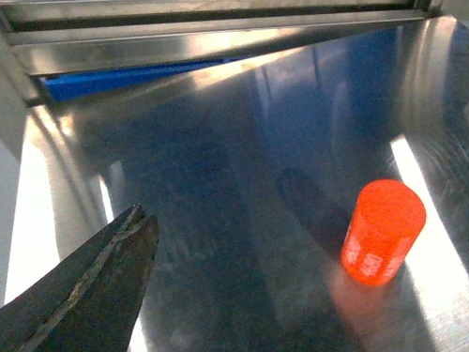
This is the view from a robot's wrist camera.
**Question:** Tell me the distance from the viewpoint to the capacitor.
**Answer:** about 24.6 centimetres

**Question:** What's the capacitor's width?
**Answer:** about 4.4 centimetres

